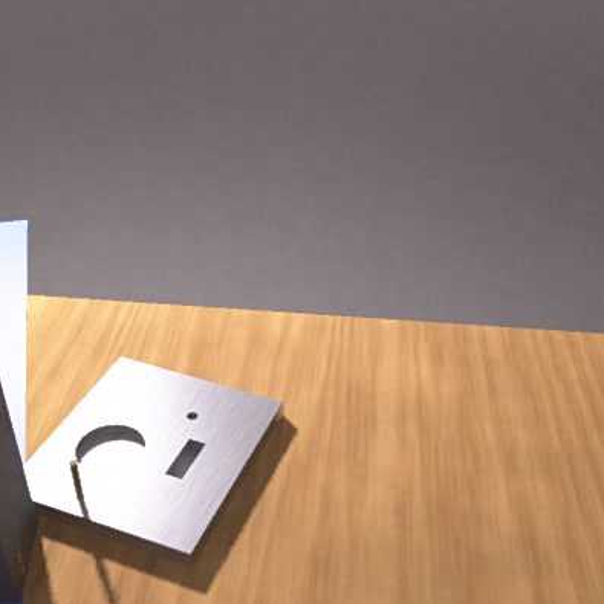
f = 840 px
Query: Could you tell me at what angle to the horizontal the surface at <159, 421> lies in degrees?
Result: Around 0 deg.
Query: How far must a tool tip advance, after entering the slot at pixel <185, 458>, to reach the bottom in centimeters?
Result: Around 1 centimetre.
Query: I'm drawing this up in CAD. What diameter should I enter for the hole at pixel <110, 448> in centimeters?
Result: Around 4 centimetres.
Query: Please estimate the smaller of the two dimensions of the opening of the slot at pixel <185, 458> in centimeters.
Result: Around 1 centimetre.
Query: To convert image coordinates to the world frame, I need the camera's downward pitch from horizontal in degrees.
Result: Around 35 deg.
